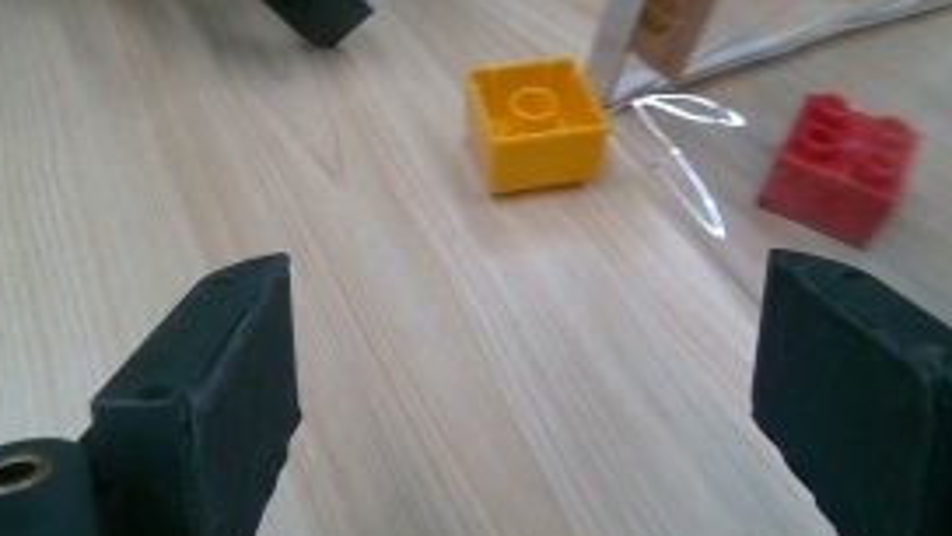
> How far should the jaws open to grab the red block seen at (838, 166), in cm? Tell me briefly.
Something like 3.2 cm.
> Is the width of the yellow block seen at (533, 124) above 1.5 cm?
Yep.
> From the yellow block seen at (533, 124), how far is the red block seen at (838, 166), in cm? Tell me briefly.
~8.0 cm
